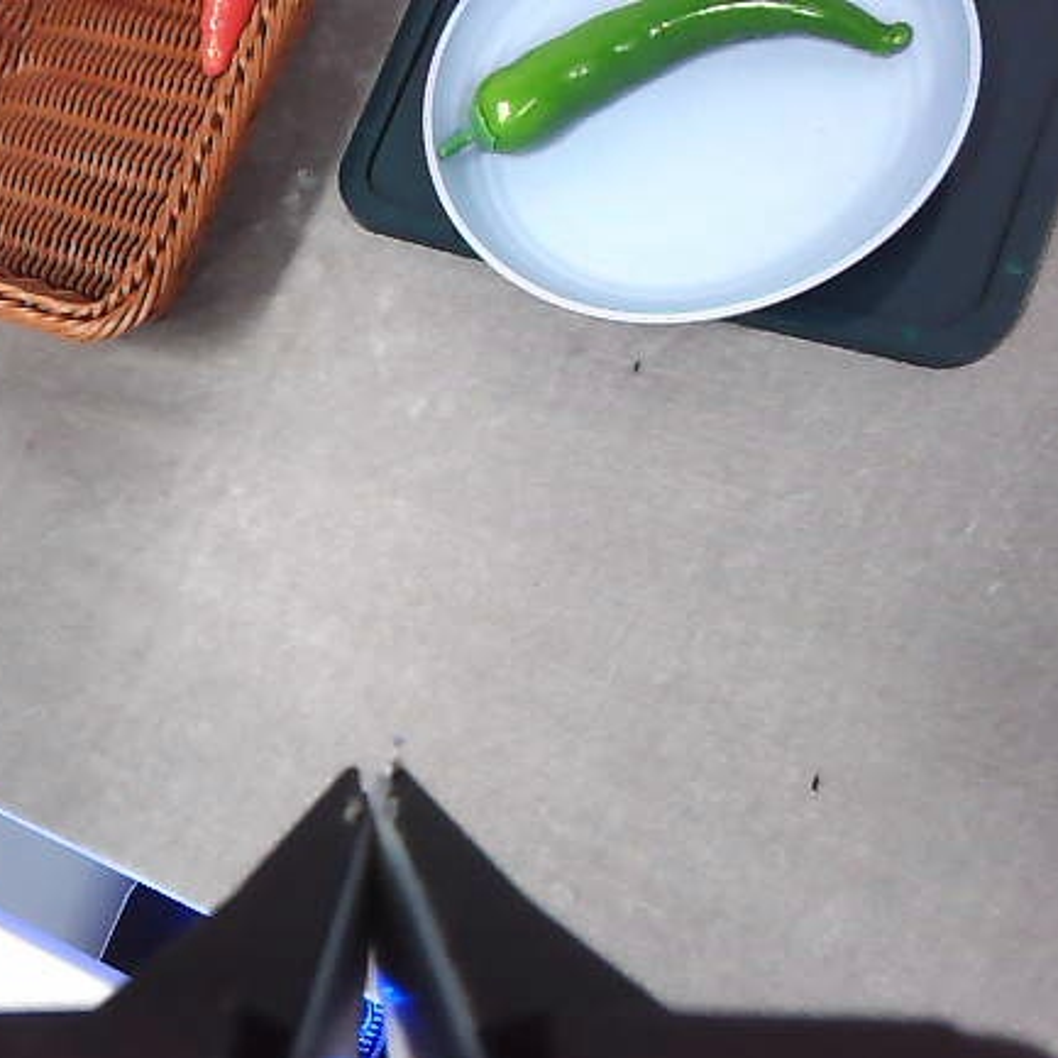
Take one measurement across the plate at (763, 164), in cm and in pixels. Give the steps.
True size ≈ 18.5 cm
Edge pixels: (428, 161), (951, 161)
Apparent size = 951 − 428 = 523 px
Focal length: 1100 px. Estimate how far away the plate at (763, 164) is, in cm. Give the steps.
Depth = focal length × true size / apparent size = 1100 × 18.5 / 523 = 38.9 cm
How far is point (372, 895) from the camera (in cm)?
11.3
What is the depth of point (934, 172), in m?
0.378
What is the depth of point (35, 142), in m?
0.513
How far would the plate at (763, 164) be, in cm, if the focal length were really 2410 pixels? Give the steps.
Depth = focal length × true size / apparent size = 2410 × 18.5 / 523 = 85.2 cm
